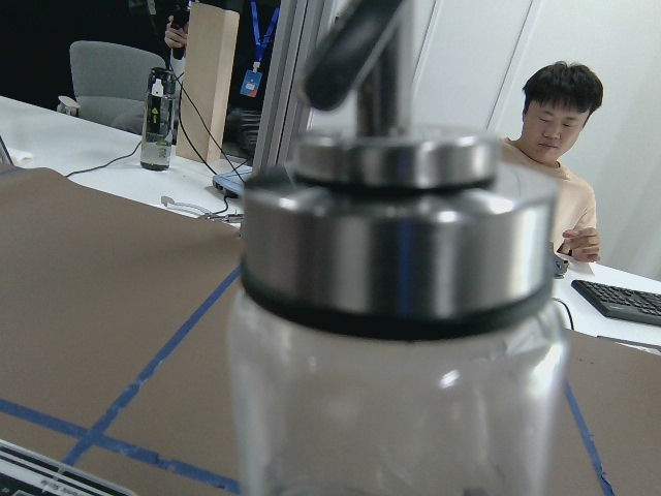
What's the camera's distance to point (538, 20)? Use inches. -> 86.2 inches
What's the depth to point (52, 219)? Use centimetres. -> 60.1 centimetres
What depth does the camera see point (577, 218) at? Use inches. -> 58.0 inches
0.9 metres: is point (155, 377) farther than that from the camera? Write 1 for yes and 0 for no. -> 0
